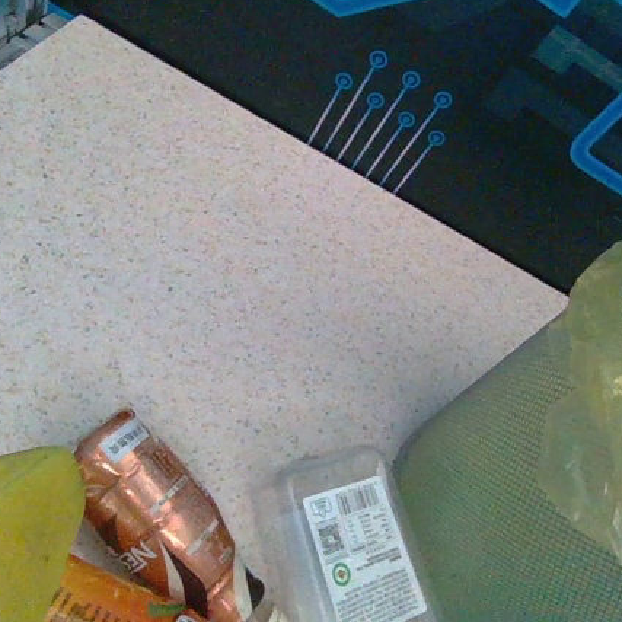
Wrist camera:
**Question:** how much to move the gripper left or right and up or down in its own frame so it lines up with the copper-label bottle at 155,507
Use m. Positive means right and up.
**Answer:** (-0.110, -0.179)

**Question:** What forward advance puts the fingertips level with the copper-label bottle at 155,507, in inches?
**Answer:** 5.7

